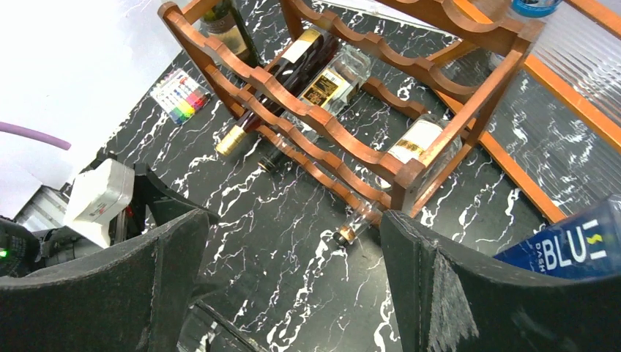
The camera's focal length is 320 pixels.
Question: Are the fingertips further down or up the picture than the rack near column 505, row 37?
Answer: down

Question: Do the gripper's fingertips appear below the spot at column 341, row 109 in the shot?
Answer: yep

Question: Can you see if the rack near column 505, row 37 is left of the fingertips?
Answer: nope

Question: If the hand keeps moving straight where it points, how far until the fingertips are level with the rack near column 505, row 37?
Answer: roughly 25.2 centimeters

